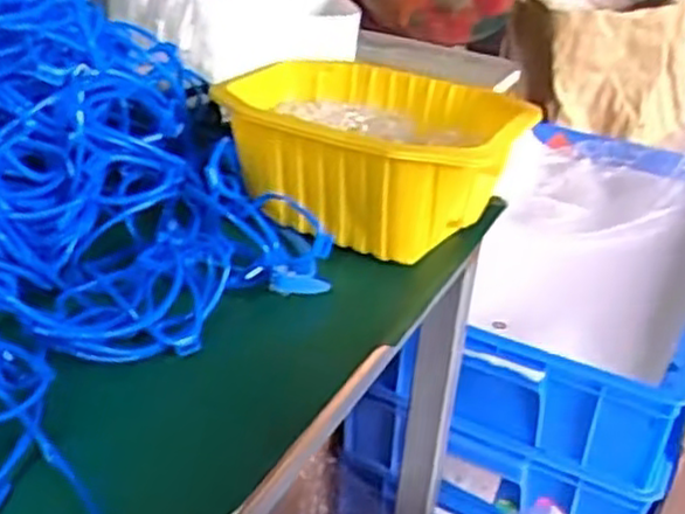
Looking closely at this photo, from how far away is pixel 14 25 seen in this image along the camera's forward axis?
0.58 metres

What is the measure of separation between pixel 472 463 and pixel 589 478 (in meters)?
0.14

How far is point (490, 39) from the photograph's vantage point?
1547 millimetres

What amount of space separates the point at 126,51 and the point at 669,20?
1252 millimetres

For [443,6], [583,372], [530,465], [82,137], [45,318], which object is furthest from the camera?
[443,6]

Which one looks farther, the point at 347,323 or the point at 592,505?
the point at 592,505

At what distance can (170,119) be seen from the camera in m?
0.72

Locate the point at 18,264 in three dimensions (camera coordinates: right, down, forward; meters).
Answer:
(-0.238, 0.006, 0.609)

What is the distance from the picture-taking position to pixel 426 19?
1627 mm

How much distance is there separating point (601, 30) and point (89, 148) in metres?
1.30

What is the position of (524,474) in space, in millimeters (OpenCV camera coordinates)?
(213, 255, 990)

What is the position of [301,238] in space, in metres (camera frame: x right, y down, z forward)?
(-0.036, -0.015, 0.718)

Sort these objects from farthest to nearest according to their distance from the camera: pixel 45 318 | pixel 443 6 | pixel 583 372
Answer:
1. pixel 443 6
2. pixel 583 372
3. pixel 45 318

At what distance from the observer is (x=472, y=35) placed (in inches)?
60.42

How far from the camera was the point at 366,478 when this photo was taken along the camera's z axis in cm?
113.3

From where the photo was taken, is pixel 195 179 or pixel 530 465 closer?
pixel 195 179

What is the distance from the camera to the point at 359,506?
1.11 meters

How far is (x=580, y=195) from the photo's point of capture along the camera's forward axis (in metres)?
1.30

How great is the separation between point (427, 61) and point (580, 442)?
2.657 ft

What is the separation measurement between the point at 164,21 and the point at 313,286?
19.28 inches

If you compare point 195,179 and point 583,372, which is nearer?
point 195,179

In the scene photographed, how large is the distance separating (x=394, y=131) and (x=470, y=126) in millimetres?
70

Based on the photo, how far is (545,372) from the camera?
0.91 meters
